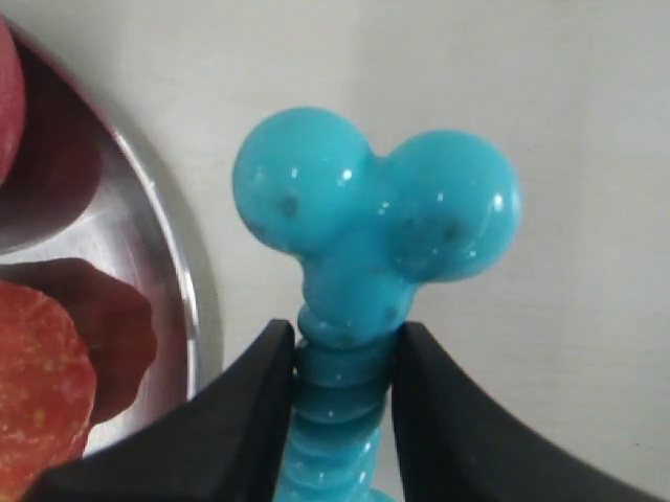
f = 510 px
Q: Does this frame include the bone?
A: Yes
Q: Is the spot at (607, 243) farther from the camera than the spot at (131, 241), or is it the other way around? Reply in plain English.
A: Looking at the spot at (607, 243) and the spot at (131, 241), the one further back is the spot at (607, 243).
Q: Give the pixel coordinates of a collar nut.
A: I don't see a collar nut.
